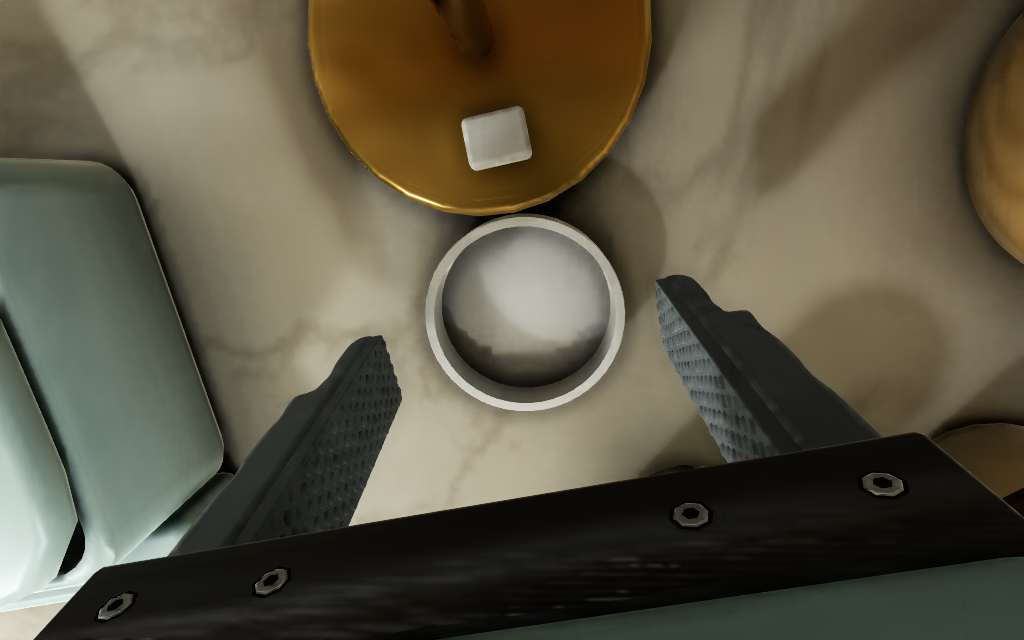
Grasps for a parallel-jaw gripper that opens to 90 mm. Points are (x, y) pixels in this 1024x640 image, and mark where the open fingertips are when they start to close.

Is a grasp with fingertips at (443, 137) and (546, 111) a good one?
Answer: Yes

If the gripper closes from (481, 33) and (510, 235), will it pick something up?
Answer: No

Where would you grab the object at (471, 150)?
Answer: [[444, 145], [549, 135]]

